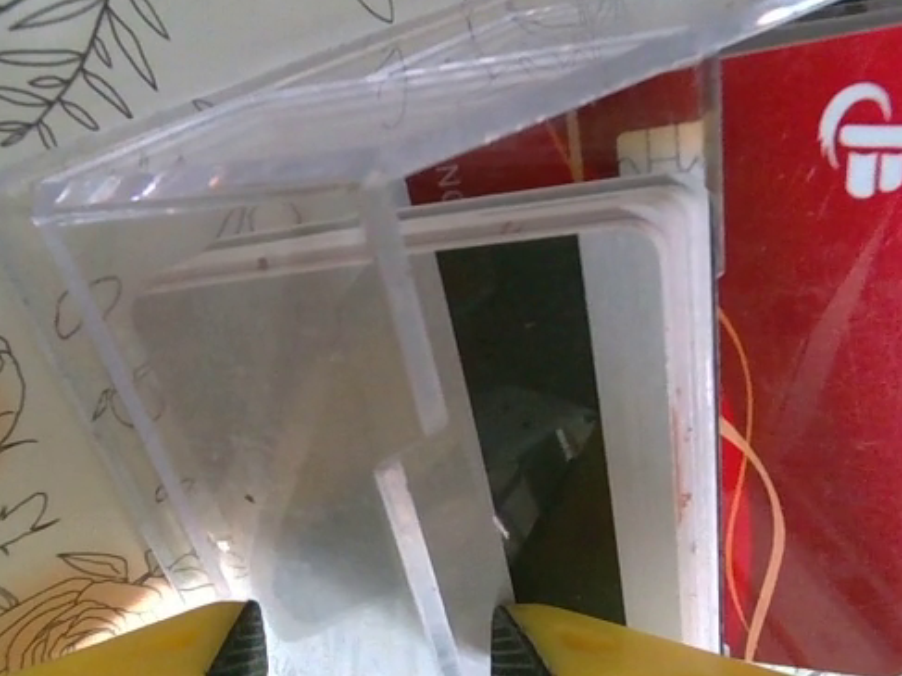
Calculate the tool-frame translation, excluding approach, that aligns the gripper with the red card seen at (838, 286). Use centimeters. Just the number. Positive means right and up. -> [+5.4, +4.3]
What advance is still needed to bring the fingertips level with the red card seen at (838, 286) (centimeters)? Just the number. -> 1.2
